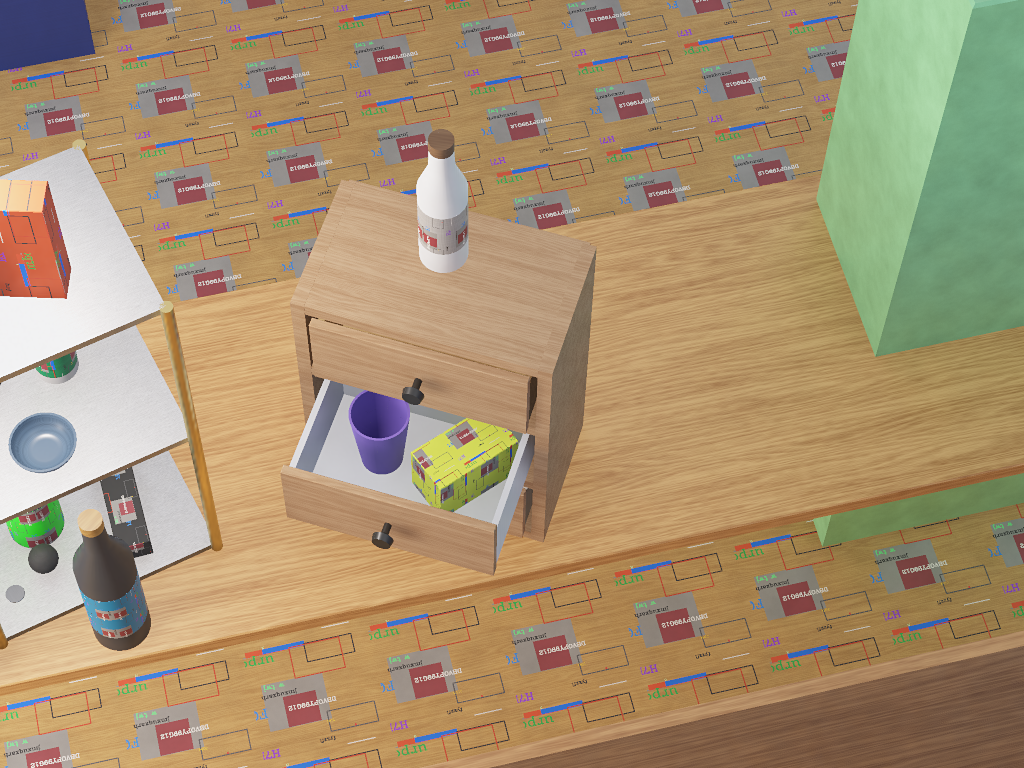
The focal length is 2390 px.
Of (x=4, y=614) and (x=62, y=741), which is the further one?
(x=62, y=741)

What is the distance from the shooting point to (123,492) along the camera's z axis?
3.181 m

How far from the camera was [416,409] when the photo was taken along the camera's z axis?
3.103 meters

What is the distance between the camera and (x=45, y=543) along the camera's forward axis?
10.398ft

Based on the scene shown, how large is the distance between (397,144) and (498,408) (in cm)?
145.3

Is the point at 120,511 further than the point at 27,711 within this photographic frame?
No

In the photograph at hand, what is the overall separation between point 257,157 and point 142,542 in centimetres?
126.6

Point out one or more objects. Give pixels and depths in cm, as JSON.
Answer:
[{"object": "cup", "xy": [379, 430], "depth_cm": 307.5}, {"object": "coin", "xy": [15, 593], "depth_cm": 314.3}]

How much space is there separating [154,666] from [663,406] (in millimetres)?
982

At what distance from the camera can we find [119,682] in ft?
12.284

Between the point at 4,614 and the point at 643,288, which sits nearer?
the point at 4,614

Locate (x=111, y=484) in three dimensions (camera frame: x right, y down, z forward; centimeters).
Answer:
(-53.3, 13.4, 318.7)

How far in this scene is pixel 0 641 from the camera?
10.156ft

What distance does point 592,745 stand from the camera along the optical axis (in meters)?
2.943

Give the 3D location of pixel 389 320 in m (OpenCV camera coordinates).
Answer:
(-0.146, -0.076, 2.854)

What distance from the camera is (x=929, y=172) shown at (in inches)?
116.99

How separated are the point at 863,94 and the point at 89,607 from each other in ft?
3.960

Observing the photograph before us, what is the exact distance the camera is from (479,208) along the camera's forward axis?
4.203 metres
